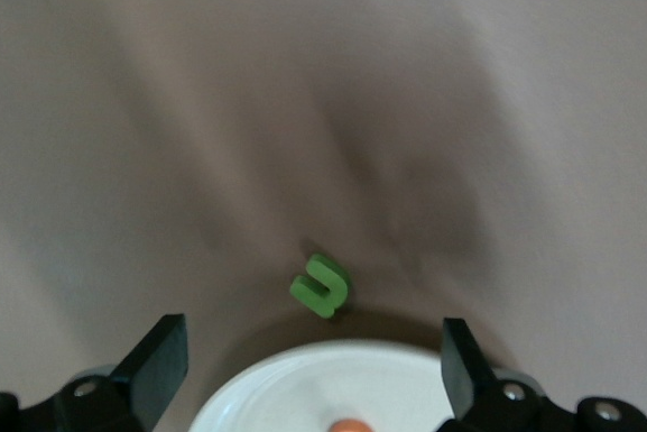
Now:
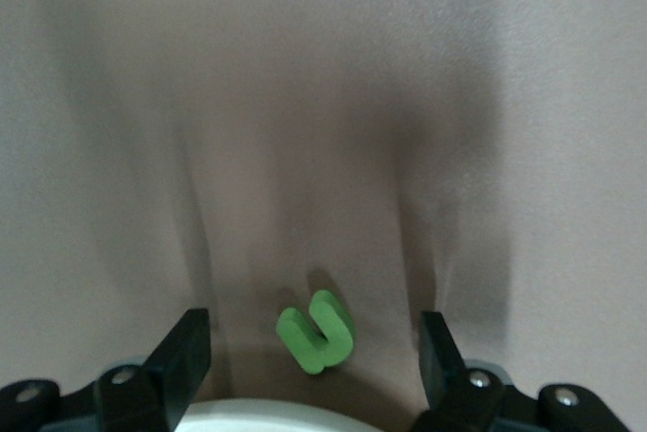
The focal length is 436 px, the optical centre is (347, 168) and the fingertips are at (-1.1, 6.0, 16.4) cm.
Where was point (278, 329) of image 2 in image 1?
[291, 291]
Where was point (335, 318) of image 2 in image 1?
[329, 271]
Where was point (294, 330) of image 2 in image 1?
[303, 289]
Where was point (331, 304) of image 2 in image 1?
[323, 262]
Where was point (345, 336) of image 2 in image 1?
[340, 282]
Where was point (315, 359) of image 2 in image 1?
[326, 306]
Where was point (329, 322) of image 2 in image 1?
[325, 275]
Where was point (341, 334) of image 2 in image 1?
[337, 282]
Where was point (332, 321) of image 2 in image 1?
[327, 274]
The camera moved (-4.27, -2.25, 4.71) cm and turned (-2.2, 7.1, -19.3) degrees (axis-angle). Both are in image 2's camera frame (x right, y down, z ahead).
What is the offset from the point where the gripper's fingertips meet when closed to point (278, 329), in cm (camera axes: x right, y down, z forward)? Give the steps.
In image 1: (291, 291)
Lens distortion: small
Corrected for the turn = (291, 291) rotated by (2.2, -7.1, 19.3) degrees = (201, 242)
Shift in y = 242 - 329 = -87 px
Pixels from centre = 242 - 168 = 74 px
Depth = (focal length * move down - pixels from centre * move ahead) / shift = (436 * (-2.25) - 74 * 4.71) / (-87) = (-981 - 348.54) / (-87) = -1329.54 / (-87) = 15.3 cm
Right of the camera = (x - centre x) * depth / focal length = (278 - 347) * 15.3 / 436 = -2.4 cm
Down from the camera = (y - centre y) * depth / focal length = (329 - 168) * 15.3 / 436 = 5.6 cm
From the fingertips = (right, down, depth) - fingertips = (-2.4, 5.6, 15.3) - (-1.1, 6.0, 16.4) = (-1.3, -0.4, -1.1) cm
Between the fingers? yes
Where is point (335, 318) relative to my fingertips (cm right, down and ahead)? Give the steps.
In image 1: (329, 271)
Lens distortion: small
Corrected for the turn = (329, 271) rotated by (2.2, -7.1, 19.3) degrees = (245, 235)
Shift in x = 245 - 335 = -90 px
Pixels from centre = 245 - 347 = -102 px
Depth = (focal length * move right - pixels from centre * move ahead) / shift = (436 * (-4.27) - (-102) * 4.71) / (-90) = (-1861.72 - (-480.42)) / (-90) = -1381.3 / (-90) = 15.3 cm
Right of the camera = (x - centre x) * depth / focal length = (335 - 347) * 15.3 / 436 = -0.4 cm
Down from the camera = (y - centre y) * depth / focal length = (318 - 168) * 15.3 / 436 = 5.3 cm
From the fingertips = (right, down, depth) - fingertips = (-0.4, 5.3, 15.3) - (-1.1, 6.0, 16.4) = (0.7, -0.7, -1.1) cm
Between the fingers? yes
